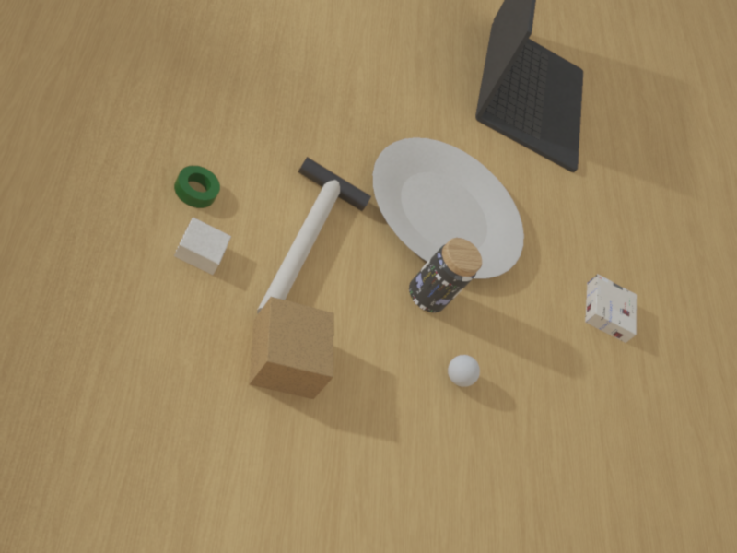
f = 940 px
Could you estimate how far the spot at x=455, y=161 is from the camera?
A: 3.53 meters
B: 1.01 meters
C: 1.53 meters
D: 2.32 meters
C
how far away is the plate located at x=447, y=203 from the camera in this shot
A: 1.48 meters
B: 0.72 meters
A
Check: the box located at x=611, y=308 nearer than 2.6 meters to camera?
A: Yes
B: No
A
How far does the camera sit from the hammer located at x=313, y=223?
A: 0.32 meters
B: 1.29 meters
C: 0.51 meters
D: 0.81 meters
B
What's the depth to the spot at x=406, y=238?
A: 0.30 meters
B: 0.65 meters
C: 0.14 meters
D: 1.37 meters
D
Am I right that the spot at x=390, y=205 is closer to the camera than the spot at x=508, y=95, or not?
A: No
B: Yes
B
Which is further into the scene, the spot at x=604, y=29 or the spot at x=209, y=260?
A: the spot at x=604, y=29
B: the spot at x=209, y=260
A
